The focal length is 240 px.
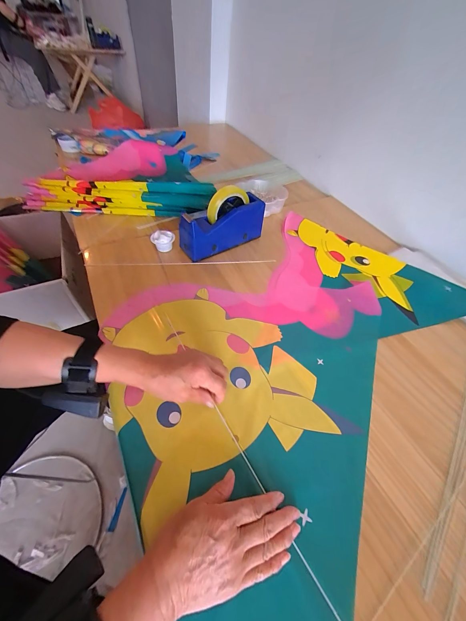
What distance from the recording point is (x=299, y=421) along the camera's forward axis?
1.172 ft

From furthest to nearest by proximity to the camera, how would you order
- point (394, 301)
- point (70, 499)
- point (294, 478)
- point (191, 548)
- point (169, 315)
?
1. point (70, 499)
2. point (394, 301)
3. point (169, 315)
4. point (294, 478)
5. point (191, 548)

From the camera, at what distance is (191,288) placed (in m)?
0.503

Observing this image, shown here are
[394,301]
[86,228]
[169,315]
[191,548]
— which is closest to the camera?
[191,548]

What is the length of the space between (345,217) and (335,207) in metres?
0.056

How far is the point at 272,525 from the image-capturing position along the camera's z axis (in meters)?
0.264

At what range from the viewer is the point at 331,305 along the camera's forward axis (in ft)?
1.665

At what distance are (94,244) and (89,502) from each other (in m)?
0.717

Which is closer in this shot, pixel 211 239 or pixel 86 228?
pixel 211 239

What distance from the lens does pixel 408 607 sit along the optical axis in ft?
0.826

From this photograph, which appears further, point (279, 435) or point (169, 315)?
point (169, 315)

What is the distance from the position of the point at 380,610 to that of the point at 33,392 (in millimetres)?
459

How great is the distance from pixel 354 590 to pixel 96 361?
15.19 inches

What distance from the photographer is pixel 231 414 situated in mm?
352

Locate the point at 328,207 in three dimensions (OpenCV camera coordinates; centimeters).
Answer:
(29.6, -31.9, 73.5)

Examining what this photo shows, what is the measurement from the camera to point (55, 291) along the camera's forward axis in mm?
620

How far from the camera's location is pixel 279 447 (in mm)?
333

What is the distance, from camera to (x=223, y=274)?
1.774 ft

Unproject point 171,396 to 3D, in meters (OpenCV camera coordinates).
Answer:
(-0.079, 0.110, 0.305)

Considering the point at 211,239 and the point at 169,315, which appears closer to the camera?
the point at 169,315

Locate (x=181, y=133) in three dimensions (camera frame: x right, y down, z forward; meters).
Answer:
(-0.238, -0.818, 1.103)

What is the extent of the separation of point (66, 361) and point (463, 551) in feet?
1.722
